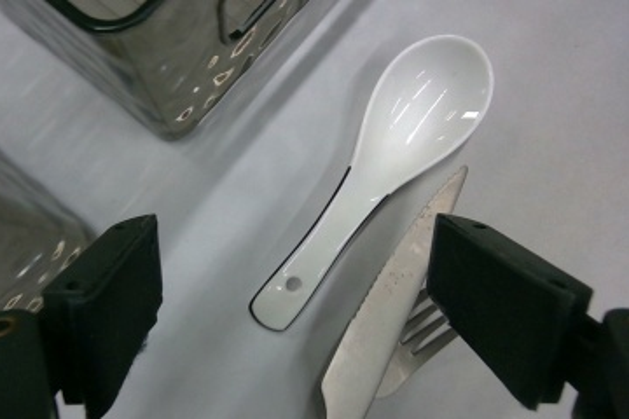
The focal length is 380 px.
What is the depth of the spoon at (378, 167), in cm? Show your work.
Physical span ≈ 13.5 cm
Edge pixels: (262, 322), (472, 43)
Apparent span = √((472 - 262)² + (322 - 43)²) = 349 px
Depth = focal length · physical span / apparent span = 380 · 13.5 / 349 = 14.7 cm
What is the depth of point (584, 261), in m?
0.16
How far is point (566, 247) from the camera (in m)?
0.16
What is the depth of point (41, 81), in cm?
16.1
